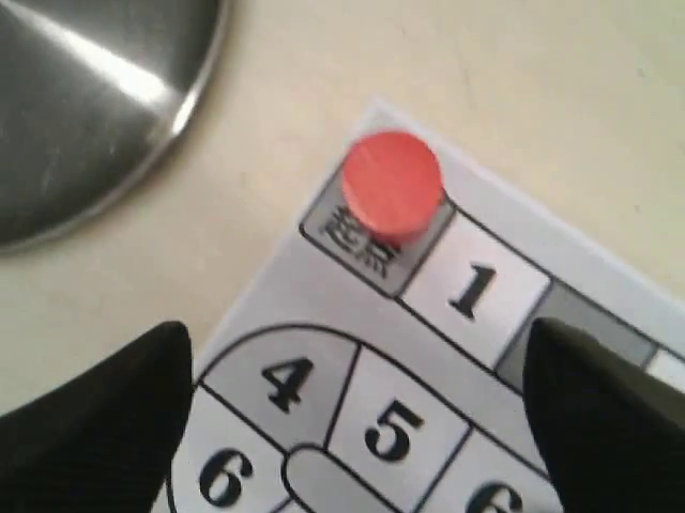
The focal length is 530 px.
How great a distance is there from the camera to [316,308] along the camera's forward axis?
0.742ft

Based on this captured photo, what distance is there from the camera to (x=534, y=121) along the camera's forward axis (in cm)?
22.6

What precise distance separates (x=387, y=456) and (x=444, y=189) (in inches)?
4.47

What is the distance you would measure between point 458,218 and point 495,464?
0.100 m

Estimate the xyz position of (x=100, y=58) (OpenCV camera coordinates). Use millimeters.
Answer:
(-111, -81, 245)

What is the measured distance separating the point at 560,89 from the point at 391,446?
0.543ft

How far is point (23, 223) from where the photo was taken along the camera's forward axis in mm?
234

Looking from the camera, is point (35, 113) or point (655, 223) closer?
point (655, 223)

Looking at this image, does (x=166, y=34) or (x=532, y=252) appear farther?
(x=166, y=34)

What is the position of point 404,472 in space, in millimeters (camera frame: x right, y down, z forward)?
(25, 97, 216)

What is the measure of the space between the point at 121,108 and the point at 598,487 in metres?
0.231

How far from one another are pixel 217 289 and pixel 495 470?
0.137m

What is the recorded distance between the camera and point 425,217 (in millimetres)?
170

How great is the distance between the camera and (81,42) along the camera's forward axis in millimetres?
247

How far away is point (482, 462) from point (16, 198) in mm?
232

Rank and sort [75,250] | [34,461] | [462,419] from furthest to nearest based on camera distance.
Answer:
1. [75,250]
2. [462,419]
3. [34,461]

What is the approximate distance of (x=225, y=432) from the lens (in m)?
0.224

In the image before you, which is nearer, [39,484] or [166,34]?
[39,484]

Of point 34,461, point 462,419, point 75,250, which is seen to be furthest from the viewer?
point 75,250

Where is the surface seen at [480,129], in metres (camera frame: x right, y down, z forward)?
(0.060, -0.045, 0.227)

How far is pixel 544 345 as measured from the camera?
0.109 metres

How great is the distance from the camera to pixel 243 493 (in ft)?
0.723

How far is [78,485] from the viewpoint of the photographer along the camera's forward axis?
74 millimetres
